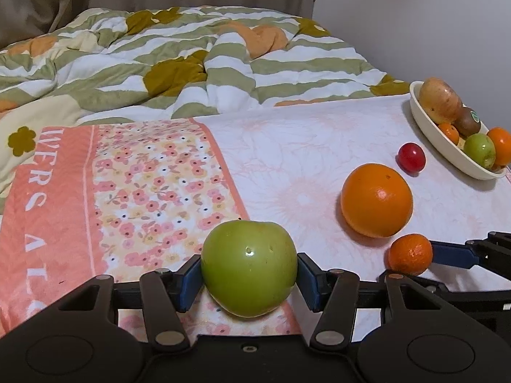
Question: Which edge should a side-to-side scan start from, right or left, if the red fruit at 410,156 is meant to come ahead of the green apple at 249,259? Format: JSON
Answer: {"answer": "right"}

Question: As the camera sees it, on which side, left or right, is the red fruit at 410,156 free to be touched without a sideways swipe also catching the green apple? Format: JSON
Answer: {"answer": "right"}

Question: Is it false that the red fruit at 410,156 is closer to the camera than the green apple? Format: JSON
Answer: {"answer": "yes"}

